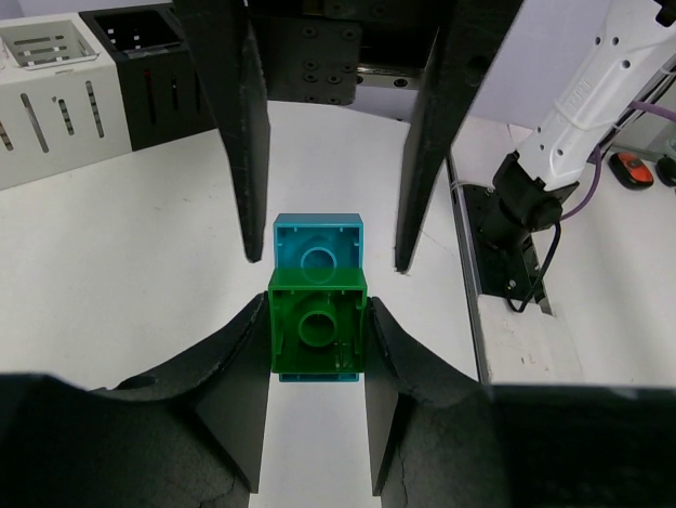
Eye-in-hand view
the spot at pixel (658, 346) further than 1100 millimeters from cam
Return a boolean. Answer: False
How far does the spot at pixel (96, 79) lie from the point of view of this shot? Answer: Approx. 45.3 centimeters.
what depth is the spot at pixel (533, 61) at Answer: Approx. 69.8 centimeters.
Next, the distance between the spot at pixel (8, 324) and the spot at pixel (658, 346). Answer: Approx. 78.7 centimeters.
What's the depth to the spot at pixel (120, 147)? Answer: Approx. 53.8 centimeters.
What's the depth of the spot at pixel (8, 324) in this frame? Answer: Approx. 39.6 centimeters.
